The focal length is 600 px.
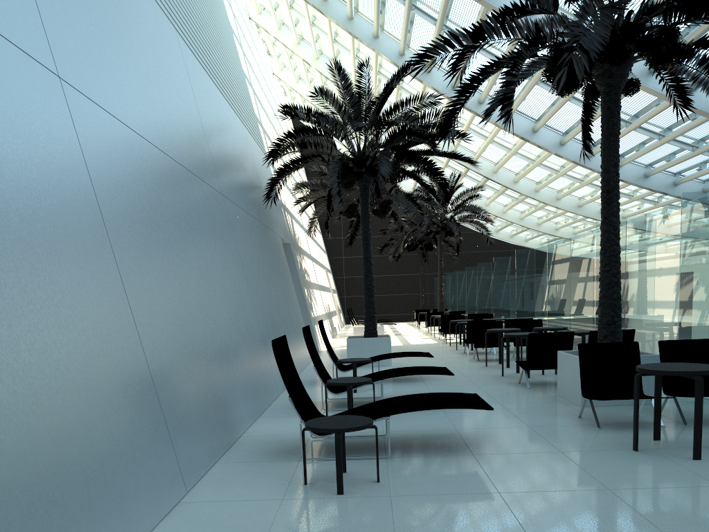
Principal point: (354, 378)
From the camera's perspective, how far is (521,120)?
746 inches

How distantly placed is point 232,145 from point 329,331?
12535 millimetres

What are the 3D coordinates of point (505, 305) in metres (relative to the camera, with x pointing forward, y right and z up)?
(18.89, 4.73, 2.29)

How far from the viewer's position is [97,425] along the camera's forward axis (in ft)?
12.1

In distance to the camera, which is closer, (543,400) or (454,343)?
(543,400)

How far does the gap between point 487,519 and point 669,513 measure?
120 centimetres

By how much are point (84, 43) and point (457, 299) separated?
23.2 m

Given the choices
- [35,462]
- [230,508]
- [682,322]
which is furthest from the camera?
[682,322]

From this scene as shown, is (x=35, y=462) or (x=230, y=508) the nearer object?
(x=35, y=462)

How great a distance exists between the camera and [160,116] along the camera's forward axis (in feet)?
22.9

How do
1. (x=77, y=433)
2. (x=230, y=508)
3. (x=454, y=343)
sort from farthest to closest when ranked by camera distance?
(x=454, y=343) → (x=230, y=508) → (x=77, y=433)

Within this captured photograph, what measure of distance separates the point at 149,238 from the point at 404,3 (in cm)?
1376

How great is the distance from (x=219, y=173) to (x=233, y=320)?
9.93 ft

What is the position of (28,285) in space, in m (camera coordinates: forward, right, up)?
(3.33, -1.80, 0.52)

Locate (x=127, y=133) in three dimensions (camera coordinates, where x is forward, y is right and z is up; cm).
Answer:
(566, -213, 230)

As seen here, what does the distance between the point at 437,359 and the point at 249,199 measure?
575 cm

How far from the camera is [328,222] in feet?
67.7

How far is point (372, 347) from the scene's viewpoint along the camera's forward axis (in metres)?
13.5

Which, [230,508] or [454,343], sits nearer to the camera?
[230,508]

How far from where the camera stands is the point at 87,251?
13.7 feet

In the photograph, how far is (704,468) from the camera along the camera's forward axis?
196 inches

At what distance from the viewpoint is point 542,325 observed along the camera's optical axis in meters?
14.2

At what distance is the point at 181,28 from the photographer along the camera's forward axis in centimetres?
965
